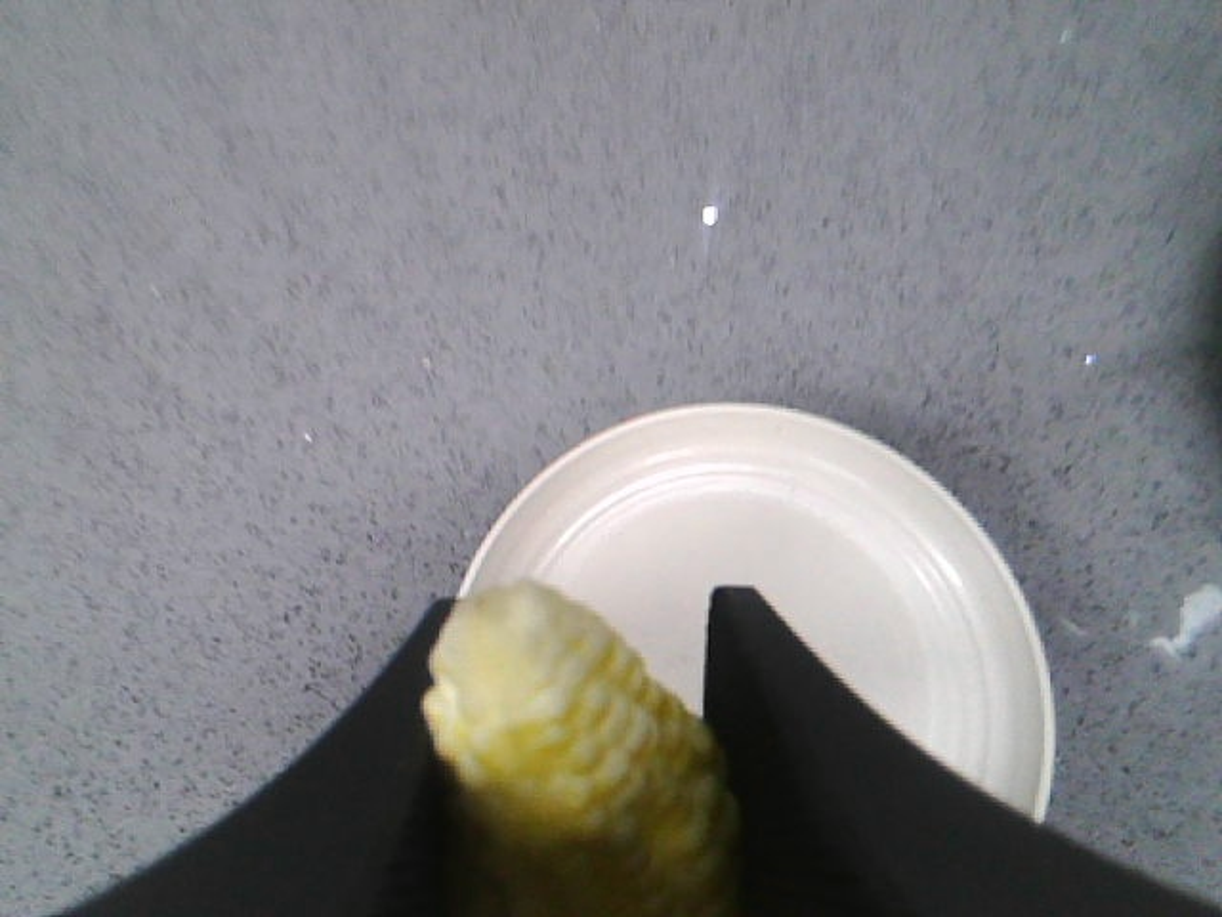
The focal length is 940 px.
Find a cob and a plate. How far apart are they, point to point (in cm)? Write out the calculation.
Cob: at (596, 810), depth: about 8.6 cm
Plate: at (684, 501), depth: about 34.9 cm
Offset across the image: about 3.4 cm
Depth offset = 34.9 - 8.6 = 26.3 cm
Straight-line distance = sqrt(offset across the image^2 + depth offset^2) = sqrt(3.4^2 + 26.3^2) = 26.5 cm
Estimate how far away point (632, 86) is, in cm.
43.9
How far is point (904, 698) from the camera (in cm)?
32.3
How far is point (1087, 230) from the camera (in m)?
0.387
